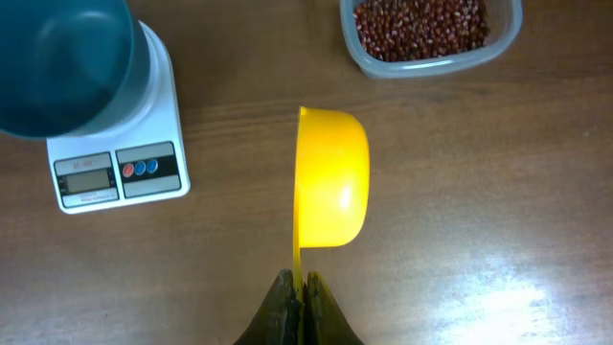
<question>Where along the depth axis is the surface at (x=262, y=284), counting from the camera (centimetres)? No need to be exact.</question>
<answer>About 35 centimetres</answer>
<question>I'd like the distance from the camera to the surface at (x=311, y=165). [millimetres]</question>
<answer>About 116 millimetres</answer>
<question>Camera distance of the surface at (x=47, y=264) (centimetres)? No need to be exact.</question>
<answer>About 37 centimetres</answer>
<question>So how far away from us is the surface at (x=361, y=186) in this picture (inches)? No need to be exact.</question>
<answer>About 5 inches</answer>
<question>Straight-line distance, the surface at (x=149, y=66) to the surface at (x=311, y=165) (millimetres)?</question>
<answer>About 280 millimetres</answer>
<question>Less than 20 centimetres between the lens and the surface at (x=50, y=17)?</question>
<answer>No</answer>
